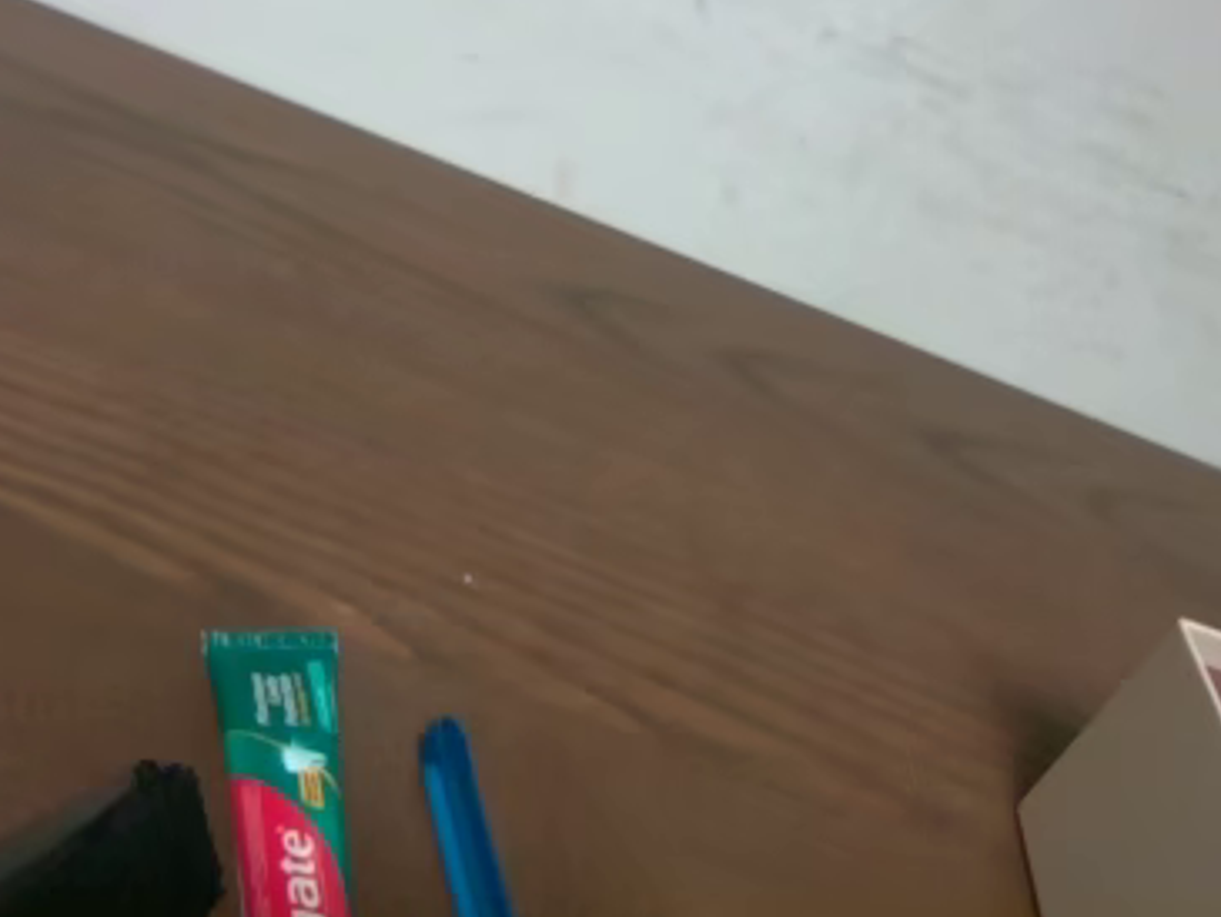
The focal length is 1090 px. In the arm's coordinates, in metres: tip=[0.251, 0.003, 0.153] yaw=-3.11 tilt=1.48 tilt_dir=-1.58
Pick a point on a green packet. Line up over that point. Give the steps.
Green packet: at (272, 664)
Spot straight below the gripper: below the image
Offset right in the image ≈ -0.055 m
Offset up in the image ≈ 0.145 m
Image right, in the arm's axes = (cos(yaw), sin(yaw)) = (cos(-3.11), sin(-3.11)) = (-1.000, -0.032)
Image up, in the arm's axes = (-sin(yaw), cos(yaw)) = (0.032, -1.000)
Move = offset right × image right + offset up × image up = -0.055 × (-1.000, -0.032) + 0.145 × (0.032, -1.000) = (0.060, -0.143) m
Goal = tip + move = (0.251, 0.003) + (0.060, -0.143) = (0.311, -0.140) m
Distance to move = √(0.060² + (-0.143)²) = 0.155 m
Lined up before the move (within 0.02 m)? 0.155 ≥ 0.02, so no
